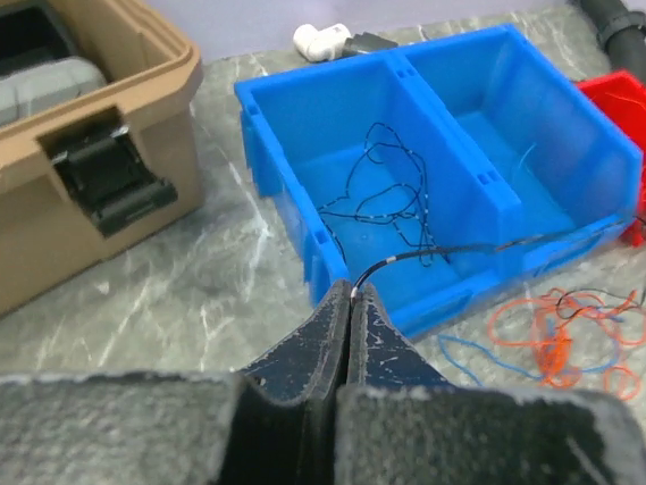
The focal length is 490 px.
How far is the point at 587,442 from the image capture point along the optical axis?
0.030m

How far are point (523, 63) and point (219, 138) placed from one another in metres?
0.333

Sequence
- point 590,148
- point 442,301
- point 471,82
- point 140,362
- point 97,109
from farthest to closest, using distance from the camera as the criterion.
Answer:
point 471,82
point 590,148
point 140,362
point 442,301
point 97,109

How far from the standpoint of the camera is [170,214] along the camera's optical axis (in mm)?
458

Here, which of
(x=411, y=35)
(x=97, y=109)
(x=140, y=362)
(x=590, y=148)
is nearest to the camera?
(x=97, y=109)

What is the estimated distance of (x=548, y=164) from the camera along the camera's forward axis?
0.502 m

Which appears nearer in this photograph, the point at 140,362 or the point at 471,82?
the point at 140,362

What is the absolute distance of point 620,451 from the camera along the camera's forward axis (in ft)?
0.097

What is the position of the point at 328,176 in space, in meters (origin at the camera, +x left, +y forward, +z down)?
(-0.008, 0.515, -0.069)

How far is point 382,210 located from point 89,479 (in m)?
0.468

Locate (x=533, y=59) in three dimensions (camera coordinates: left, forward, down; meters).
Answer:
(-0.215, 0.475, -0.187)

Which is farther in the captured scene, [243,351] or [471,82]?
[471,82]

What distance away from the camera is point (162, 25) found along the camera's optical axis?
36.2cm

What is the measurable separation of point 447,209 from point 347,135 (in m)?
0.147

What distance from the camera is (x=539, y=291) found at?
453 mm

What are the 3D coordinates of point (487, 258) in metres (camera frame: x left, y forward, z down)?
(-0.139, 0.400, 0.013)

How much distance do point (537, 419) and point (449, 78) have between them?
1.747ft

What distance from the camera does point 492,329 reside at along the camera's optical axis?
430 millimetres

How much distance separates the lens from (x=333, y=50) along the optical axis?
23.53 inches

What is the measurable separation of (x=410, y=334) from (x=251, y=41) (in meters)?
0.420

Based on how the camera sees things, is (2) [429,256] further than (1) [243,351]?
Yes

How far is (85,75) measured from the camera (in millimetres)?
381
